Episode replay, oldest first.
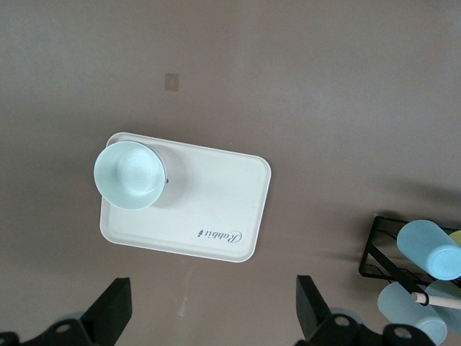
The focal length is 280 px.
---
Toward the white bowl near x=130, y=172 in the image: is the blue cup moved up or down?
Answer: up
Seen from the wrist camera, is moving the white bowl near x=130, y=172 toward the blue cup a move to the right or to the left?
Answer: right
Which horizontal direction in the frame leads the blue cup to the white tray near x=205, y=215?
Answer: left
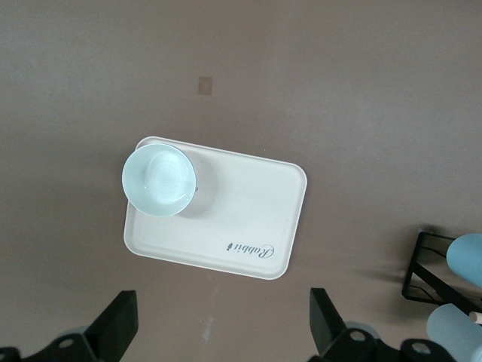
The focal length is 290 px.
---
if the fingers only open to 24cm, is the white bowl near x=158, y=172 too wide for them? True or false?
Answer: false
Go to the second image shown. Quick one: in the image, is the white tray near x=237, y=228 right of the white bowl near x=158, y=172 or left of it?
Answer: right
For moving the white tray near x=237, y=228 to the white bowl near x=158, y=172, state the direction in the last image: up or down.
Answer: up
